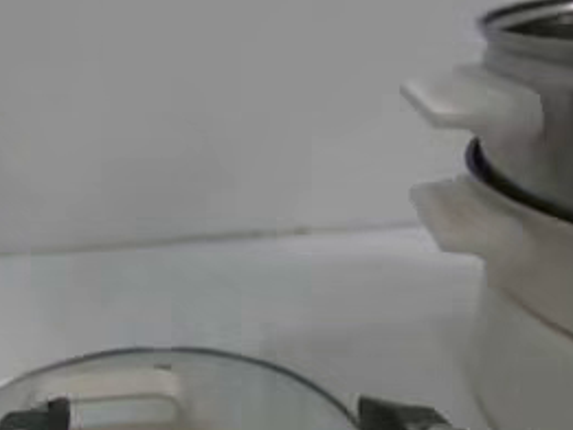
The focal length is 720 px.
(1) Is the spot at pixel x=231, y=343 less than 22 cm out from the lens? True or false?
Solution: False
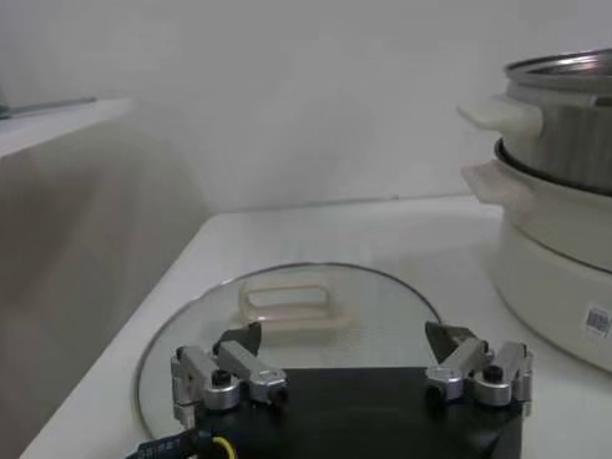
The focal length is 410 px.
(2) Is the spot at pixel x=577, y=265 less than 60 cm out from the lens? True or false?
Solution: True
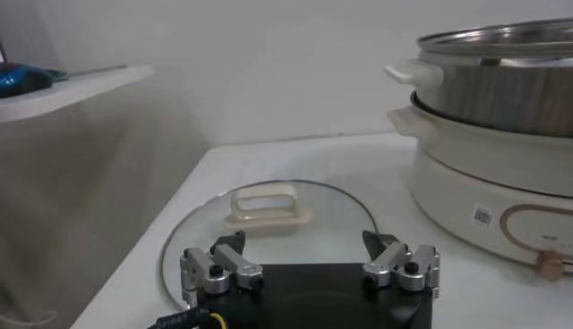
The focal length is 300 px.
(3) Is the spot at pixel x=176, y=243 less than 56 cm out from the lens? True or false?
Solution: True
